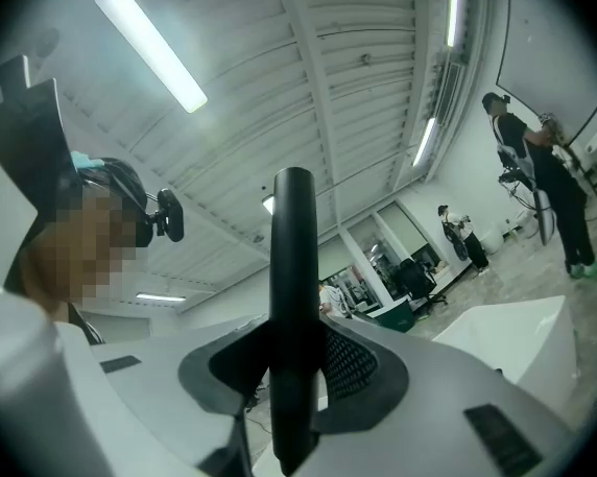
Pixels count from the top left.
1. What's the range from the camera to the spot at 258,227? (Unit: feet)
8.9 ft
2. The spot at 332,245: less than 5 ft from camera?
no
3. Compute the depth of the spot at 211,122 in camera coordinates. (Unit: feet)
3.7 ft
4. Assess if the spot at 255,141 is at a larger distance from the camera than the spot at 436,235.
no
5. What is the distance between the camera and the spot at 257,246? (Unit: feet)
10.0 ft
